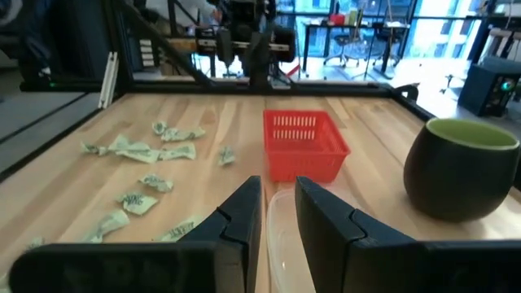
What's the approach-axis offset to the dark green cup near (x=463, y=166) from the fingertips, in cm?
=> 14.8 cm
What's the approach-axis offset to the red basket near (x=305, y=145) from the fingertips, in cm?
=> 34.6 cm
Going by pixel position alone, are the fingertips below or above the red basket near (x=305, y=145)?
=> Below
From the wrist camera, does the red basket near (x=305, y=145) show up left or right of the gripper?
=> Right
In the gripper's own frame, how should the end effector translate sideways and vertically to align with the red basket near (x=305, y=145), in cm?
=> 7.1 cm right, 10.9 cm down
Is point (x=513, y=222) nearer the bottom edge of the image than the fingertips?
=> Yes
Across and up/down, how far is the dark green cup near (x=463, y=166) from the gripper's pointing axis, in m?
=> 0.197 m right, 0.058 m down
